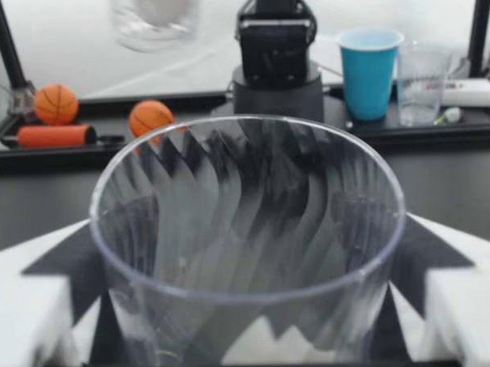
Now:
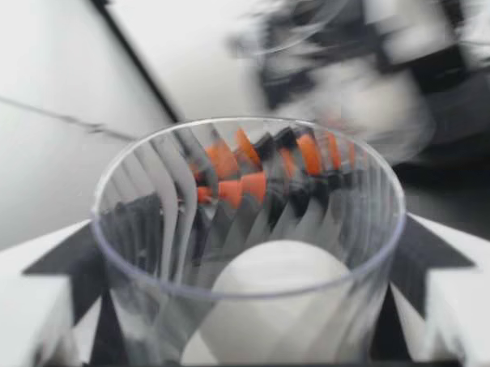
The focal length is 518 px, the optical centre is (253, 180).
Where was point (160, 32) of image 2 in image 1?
out of view
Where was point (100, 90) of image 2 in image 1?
out of view
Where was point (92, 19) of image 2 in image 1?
out of view
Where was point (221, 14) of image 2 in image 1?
out of view
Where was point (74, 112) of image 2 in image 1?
out of view
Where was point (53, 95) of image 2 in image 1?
out of view
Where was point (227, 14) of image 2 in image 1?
out of view
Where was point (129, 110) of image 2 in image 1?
out of view
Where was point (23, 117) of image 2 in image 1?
out of view
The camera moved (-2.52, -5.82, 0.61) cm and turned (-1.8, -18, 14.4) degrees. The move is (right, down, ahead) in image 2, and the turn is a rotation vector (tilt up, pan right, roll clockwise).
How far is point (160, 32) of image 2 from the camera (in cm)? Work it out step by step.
In image 1: out of view, so can't triangulate
Estimated depth ≈ 83.1 cm
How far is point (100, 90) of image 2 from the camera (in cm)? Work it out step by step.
In image 1: out of view, so can't triangulate
Estimated depth ≈ 75.6 cm
